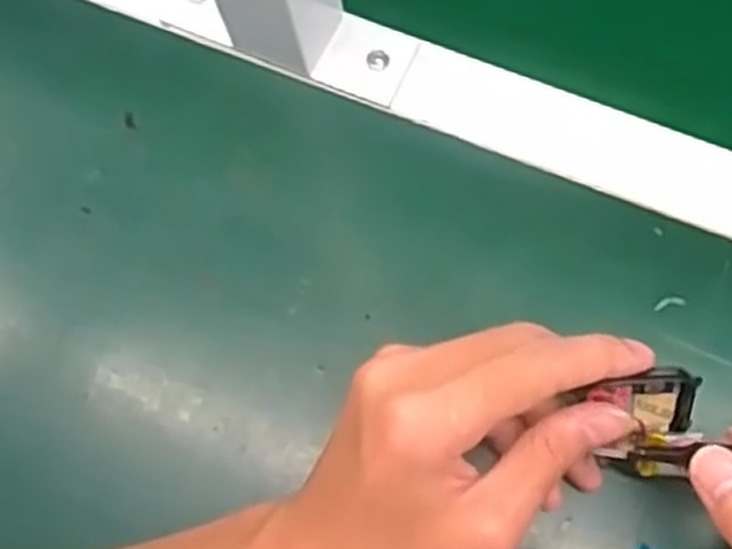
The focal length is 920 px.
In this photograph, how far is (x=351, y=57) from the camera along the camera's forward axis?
43.1 cm

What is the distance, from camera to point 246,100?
42.4 centimetres

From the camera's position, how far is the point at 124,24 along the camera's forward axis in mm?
439

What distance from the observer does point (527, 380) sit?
295 millimetres

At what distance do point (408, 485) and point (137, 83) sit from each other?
240 mm

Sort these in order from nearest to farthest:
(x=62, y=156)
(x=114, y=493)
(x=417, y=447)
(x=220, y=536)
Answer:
(x=417, y=447), (x=220, y=536), (x=114, y=493), (x=62, y=156)

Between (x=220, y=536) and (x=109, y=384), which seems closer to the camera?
(x=220, y=536)

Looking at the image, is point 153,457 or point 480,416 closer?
point 480,416

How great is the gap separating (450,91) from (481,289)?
0.10 metres

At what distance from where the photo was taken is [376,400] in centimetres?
29.9

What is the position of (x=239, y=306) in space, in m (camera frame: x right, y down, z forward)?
(-0.053, 0.014, 0.401)

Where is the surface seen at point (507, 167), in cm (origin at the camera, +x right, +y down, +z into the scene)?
(6.3, -4.8, 40.8)

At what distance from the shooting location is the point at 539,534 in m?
0.36

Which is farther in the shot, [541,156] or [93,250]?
[541,156]

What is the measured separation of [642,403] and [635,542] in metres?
0.06

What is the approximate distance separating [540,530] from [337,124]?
19.4 cm

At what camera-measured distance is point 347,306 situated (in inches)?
15.65

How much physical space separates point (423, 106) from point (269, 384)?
0.473ft

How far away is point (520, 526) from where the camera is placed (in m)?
0.31

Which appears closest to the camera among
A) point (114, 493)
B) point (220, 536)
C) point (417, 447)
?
point (417, 447)

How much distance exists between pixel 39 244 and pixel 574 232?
0.24m

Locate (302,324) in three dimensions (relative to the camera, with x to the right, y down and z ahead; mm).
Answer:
(-26, 21, 397)

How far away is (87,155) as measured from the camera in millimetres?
431
